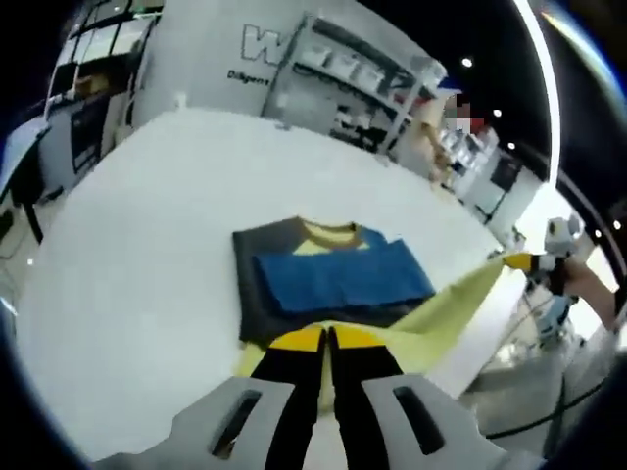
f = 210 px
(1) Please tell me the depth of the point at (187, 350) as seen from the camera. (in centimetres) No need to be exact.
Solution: ~14 cm
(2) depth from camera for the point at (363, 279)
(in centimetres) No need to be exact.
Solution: ~30 cm
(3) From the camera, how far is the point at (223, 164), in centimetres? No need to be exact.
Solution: ~41 cm
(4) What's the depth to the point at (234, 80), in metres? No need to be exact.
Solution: ~1.84 m
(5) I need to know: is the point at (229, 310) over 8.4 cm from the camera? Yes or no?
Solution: yes
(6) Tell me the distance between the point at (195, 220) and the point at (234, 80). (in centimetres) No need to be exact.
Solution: ~255 cm
